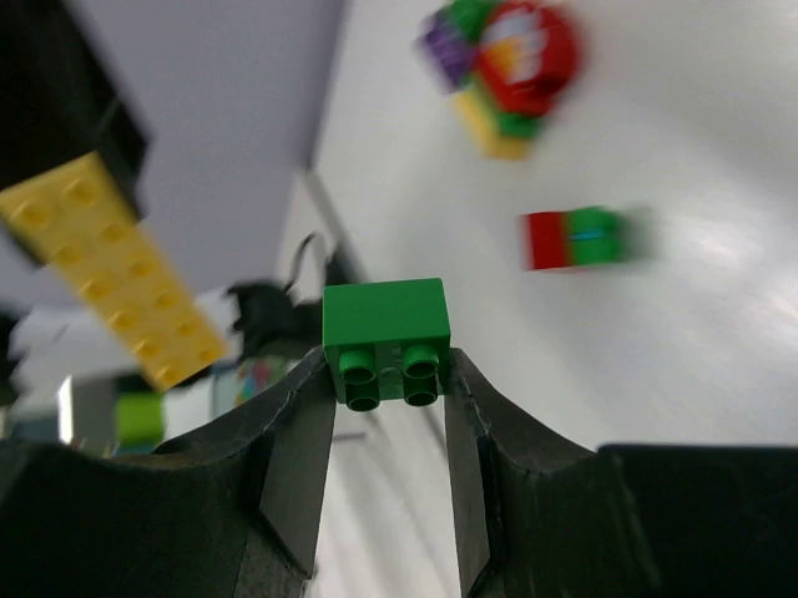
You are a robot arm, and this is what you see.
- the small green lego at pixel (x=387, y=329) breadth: 3.1 centimetres
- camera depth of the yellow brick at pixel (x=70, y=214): 16.8 centimetres
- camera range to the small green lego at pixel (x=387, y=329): 12.3 centimetres
